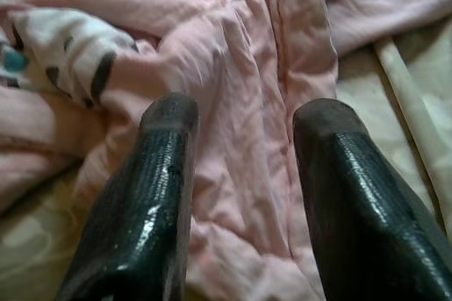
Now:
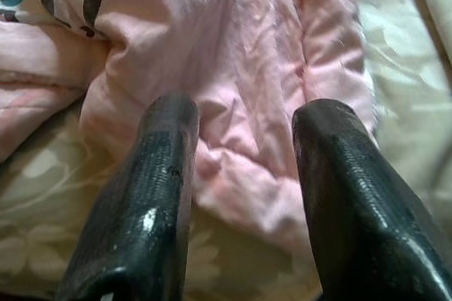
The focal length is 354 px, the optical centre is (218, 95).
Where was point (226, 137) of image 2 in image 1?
[213, 211]
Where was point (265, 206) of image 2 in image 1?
[251, 284]
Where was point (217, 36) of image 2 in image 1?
[209, 114]
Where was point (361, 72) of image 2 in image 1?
hidden
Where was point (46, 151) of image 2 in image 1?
[30, 218]
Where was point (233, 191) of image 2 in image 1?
[219, 267]
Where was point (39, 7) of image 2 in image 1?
[43, 77]
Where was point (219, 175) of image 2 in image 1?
[206, 250]
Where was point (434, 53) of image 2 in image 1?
[403, 139]
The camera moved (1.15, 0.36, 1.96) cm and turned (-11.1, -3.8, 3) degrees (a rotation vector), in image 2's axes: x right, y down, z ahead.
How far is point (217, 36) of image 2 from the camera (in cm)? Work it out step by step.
Match in image 1: (209, 114)
Lens distortion: small
Without the rotation = (209, 114) rotated by (11.1, 3.8, -3) degrees = (232, 45)
Shift in x = 232 - 217 = 15 px
Pixels from centre = 232 - 218 = 14 px
Depth = (focal length · move right - pixels from centre · move ahead) / shift = (354 · 1.15 - 14 · 1.96) / 15 = (407.1 - 27.44) / 15 = 379.66 / 15 = 25.3 cm
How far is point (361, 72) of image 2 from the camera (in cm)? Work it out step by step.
Match in image 1: hidden, so can't triangulate
Estimated depth ≈ 26.1 cm
